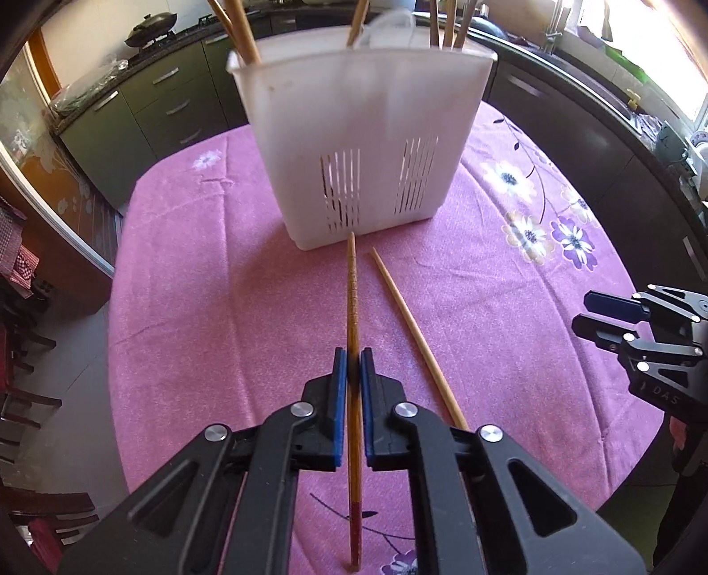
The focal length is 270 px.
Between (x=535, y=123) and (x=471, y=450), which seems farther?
(x=535, y=123)

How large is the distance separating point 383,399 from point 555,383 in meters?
0.182

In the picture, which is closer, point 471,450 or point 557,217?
point 471,450

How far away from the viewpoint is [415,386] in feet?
0.580

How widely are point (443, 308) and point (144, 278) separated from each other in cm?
27.9

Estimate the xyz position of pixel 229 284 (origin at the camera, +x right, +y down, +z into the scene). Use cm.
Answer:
(-10.3, -0.3, 21.2)

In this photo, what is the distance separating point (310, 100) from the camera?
104mm

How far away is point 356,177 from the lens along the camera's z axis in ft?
0.534

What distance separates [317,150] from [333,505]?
8.67 inches

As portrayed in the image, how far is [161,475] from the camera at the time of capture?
0.045m

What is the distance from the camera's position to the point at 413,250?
224 millimetres

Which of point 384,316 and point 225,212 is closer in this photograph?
point 384,316

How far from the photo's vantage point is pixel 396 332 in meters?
0.194

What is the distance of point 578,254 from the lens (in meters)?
0.224

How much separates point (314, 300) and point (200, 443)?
15.0 centimetres

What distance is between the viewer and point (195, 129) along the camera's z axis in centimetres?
118.6

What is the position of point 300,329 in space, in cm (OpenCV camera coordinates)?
(-3.9, 3.1, 19.5)
